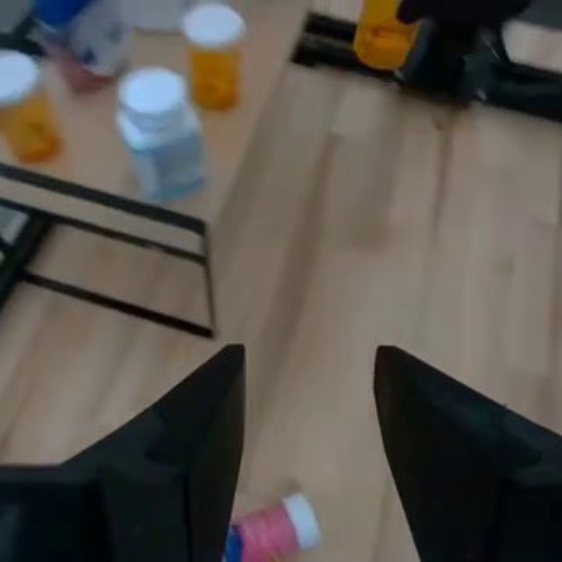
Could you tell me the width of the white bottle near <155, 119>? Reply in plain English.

The span of the white bottle near <155, 119> from edge to edge is 1.8 in.

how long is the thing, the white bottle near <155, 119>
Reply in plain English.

The longest visible dimension of the white bottle near <155, 119> is 3.5 in.

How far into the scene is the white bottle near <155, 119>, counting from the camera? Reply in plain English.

Relative to the camera, the white bottle near <155, 119> sits at a depth of 12.1 in.

